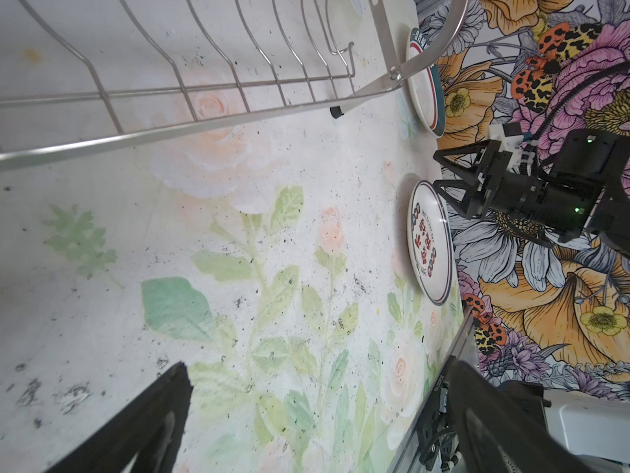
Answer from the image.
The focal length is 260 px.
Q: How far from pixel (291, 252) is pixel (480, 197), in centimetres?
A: About 34.7 centimetres apart.
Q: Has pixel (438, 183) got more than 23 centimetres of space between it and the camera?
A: Yes.
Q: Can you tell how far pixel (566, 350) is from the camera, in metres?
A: I'd estimate 0.593 metres.
